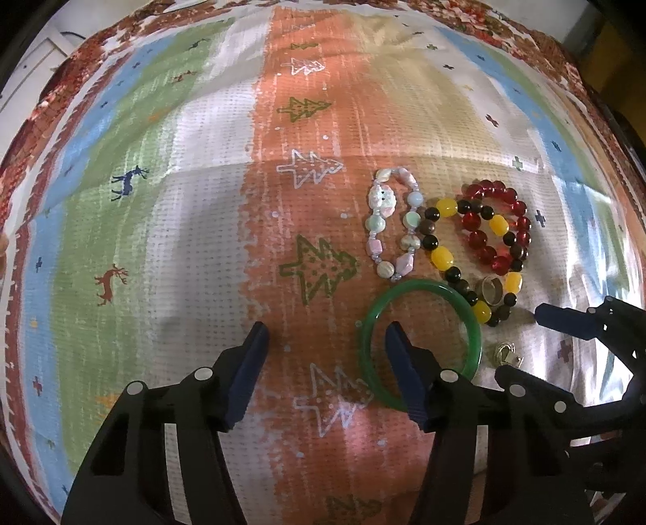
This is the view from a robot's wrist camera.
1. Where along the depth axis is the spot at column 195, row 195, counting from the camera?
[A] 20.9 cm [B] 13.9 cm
B
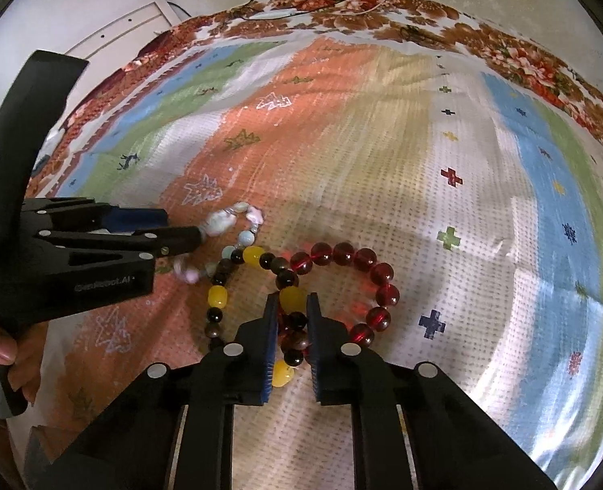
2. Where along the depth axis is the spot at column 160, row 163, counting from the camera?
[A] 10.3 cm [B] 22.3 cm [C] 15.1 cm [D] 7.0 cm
B
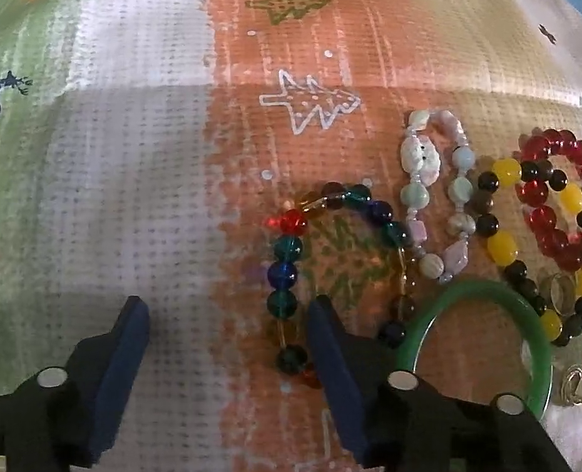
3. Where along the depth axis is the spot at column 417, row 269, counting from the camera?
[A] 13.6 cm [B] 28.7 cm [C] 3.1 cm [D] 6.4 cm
A
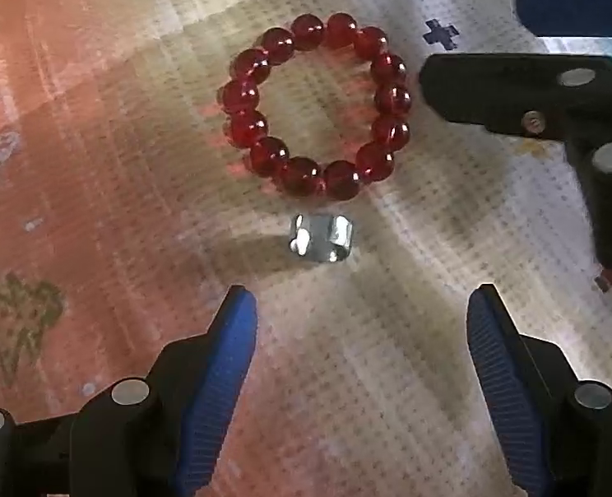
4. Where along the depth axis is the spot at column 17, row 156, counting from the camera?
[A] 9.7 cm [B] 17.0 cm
B
